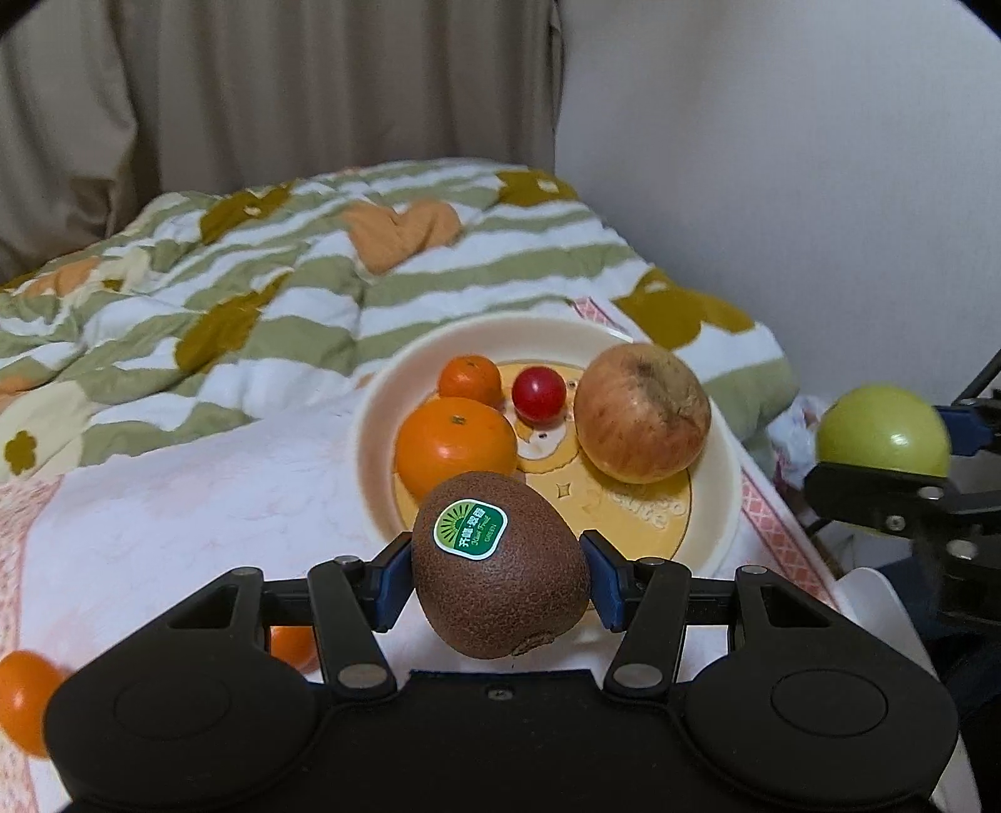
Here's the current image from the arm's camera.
Query: How far away from the viewer does the brown kiwi seen at (505, 602) sit (centimeters)? Just the number.
Result: 11.9
Query: narrower than 3 cm, the brown kiwi seen at (505, 602)? (yes/no)
Result: no
Query: Find which of the striped quilt seen at (220, 314) and the cherry tomato seen at (540, 391) lies farther from the camera.
Result: striped quilt
